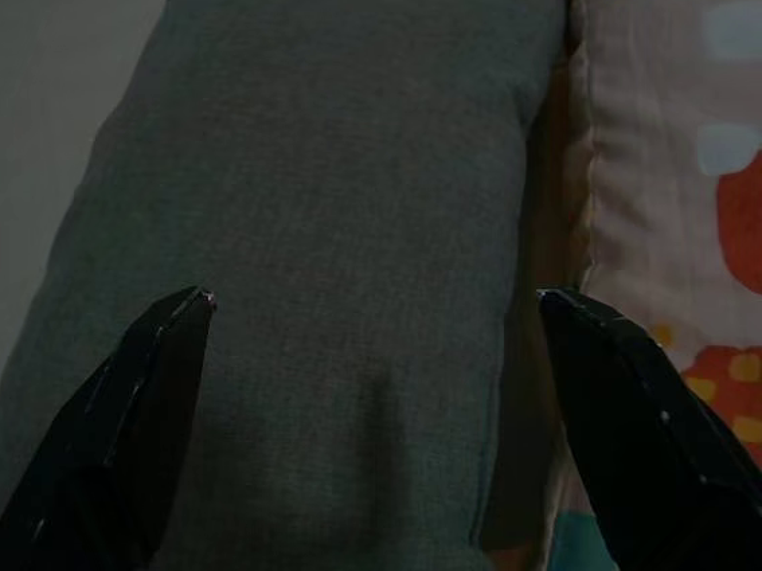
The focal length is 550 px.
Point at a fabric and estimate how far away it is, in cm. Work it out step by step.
Location: (309, 155)
Edge pixels: (52, 248), (503, 312)
Size in the image = sqrt((503 - 52)^2 + (312 - 248)^2) = 456 px
True size: about 21.9 cm
Depth = focal length * true size / size in the image = 550 * 21.9 / 456 = 26.4 cm
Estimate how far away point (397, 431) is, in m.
0.214
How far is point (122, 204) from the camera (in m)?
0.264
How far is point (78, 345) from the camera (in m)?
0.239
